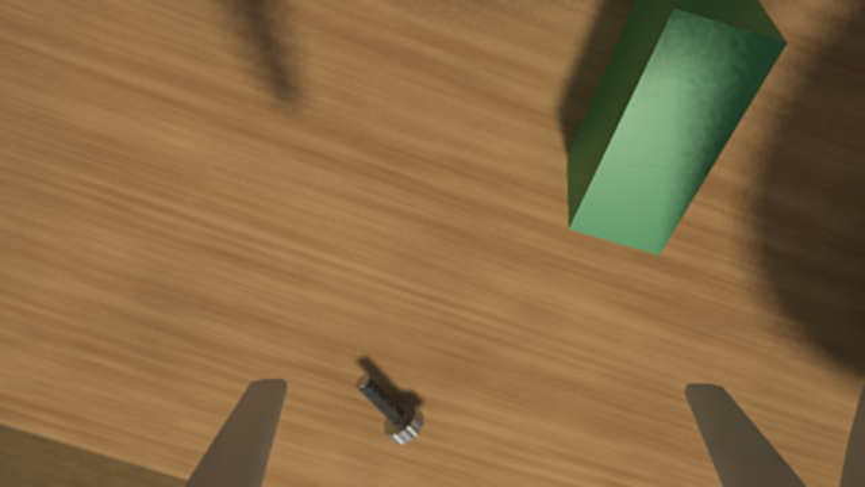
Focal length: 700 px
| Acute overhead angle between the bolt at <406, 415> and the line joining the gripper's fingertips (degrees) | 55° |
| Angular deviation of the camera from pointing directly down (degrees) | 39° |
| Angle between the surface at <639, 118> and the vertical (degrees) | 90° |
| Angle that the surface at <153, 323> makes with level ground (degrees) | 0° |
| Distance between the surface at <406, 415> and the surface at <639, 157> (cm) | 13.9cm |
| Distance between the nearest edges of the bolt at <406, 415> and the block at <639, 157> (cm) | 10.3cm |
